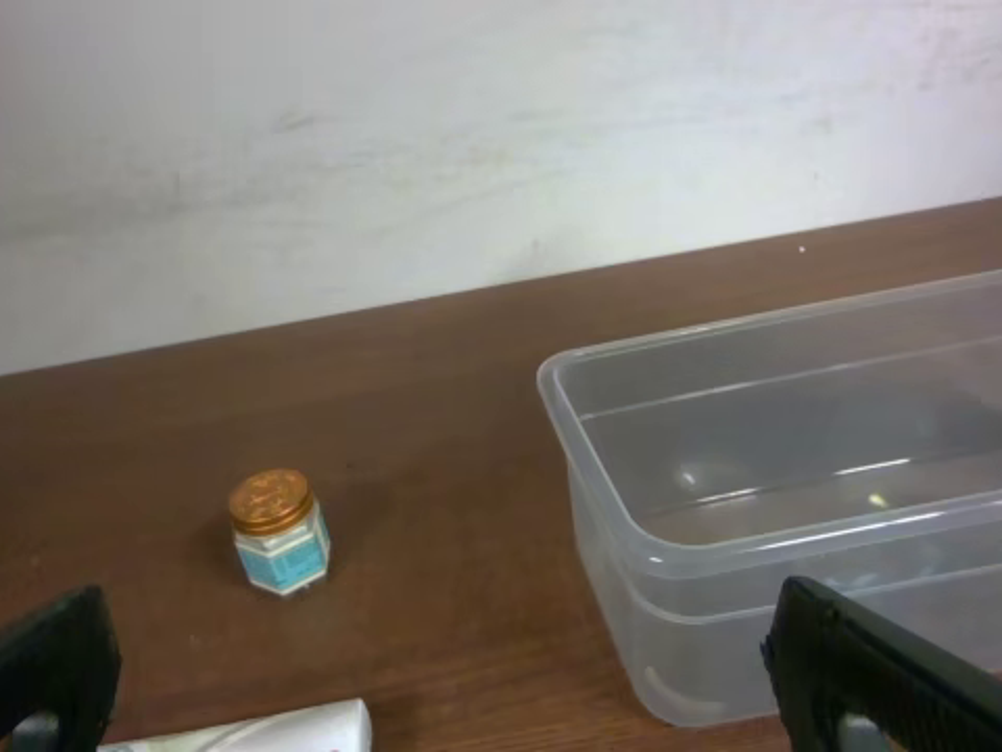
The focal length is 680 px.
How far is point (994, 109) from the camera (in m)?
0.60
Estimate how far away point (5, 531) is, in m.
0.41
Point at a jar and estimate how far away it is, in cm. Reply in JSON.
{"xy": [282, 542], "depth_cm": 31.5}
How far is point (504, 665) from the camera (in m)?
0.28
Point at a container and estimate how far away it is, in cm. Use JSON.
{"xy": [819, 441], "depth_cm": 33.8}
